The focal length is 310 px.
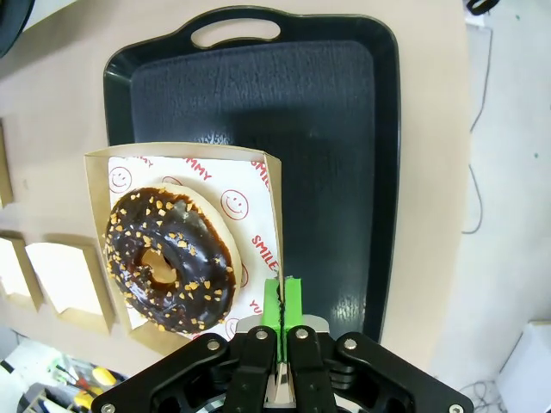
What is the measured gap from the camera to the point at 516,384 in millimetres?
1123

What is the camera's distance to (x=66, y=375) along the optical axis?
27.56 inches

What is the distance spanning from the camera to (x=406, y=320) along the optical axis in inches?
13.09

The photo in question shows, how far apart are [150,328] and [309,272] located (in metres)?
0.180

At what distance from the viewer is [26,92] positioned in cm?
31.2

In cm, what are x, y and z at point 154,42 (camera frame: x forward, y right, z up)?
(25.4, -12.1, 16.5)

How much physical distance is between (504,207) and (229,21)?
1222 millimetres

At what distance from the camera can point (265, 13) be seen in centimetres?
22.8

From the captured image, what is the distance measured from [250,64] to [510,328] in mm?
1664

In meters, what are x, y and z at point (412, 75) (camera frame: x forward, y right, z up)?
(0.249, 0.122, 0.127)

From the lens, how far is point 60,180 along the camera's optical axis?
0.345 meters

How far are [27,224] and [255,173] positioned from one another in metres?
0.462

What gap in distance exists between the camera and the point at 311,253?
1.046 feet

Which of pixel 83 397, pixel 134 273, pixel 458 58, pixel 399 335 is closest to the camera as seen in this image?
pixel 134 273

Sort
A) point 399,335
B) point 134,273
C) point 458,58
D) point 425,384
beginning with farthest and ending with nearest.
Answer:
point 399,335 > point 458,58 > point 134,273 > point 425,384

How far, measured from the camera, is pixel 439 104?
254mm

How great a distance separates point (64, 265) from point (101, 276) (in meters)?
0.077

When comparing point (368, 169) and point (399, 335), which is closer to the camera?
point (368, 169)

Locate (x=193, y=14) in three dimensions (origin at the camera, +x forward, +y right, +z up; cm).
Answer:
(25.9, -8.6, 19.8)

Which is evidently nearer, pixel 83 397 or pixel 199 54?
pixel 199 54

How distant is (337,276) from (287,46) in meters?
0.236

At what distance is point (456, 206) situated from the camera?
0.282 meters

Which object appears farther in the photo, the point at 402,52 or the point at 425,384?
the point at 402,52
